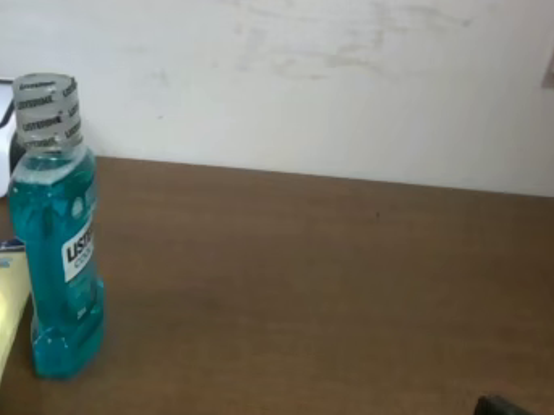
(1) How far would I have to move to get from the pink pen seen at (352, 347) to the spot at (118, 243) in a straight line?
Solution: There isn't a pink pen in this view.
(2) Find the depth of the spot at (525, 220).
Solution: The spot at (525, 220) sits about 0.613m away.
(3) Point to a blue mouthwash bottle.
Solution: (60, 230)
